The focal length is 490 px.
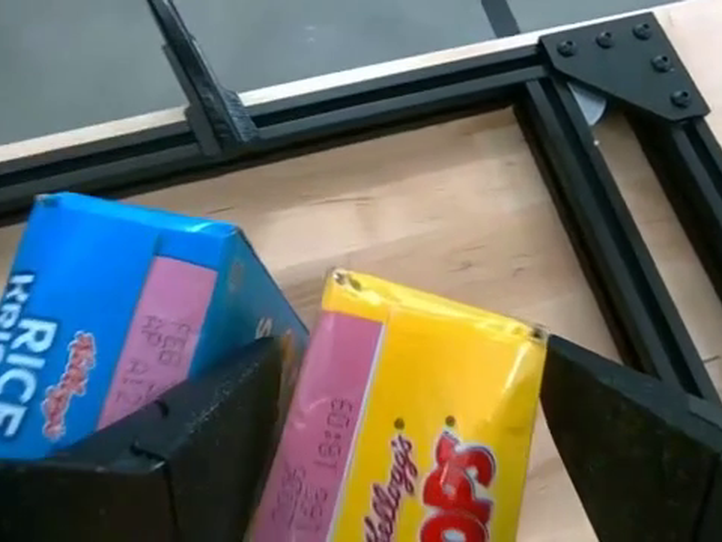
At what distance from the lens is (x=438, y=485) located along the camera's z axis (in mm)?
83

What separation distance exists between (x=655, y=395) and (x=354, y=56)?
1387 millimetres

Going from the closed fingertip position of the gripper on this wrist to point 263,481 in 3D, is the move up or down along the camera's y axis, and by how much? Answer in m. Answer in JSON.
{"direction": "down", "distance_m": 0.022}

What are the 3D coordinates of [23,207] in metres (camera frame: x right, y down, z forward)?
(-0.151, -0.029, 0.219)

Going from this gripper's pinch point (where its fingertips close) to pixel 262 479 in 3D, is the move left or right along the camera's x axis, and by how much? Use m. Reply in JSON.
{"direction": "left", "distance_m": 0.031}

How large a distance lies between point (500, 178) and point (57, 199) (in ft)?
0.627

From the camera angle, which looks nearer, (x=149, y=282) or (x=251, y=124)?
(x=149, y=282)

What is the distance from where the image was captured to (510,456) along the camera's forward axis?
8.5 centimetres

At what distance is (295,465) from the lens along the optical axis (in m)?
0.085

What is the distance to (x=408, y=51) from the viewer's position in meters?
1.322

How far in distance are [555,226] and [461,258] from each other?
48mm

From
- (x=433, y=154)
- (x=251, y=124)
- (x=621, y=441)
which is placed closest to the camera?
(x=621, y=441)

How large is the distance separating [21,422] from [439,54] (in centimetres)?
23.2

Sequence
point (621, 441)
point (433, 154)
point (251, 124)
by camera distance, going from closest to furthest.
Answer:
point (621, 441)
point (251, 124)
point (433, 154)

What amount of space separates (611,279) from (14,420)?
20.5 centimetres

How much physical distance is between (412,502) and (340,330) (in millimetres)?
32

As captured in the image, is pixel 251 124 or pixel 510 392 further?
pixel 251 124

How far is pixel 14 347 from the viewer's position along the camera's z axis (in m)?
0.081

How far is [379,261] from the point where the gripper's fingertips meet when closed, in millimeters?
115

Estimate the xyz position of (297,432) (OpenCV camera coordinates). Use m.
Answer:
(-0.011, 0.029, 0.087)

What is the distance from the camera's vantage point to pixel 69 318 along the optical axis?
0.272ft

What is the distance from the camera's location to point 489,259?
222 mm

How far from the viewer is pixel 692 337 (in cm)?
20.6

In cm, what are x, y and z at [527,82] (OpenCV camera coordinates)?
(7.9, -9.0, 23.1)

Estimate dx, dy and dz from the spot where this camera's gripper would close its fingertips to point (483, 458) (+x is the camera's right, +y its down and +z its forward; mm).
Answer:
(9, 14, -25)

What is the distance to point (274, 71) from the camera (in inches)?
51.33

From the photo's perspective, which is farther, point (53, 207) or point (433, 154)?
point (433, 154)
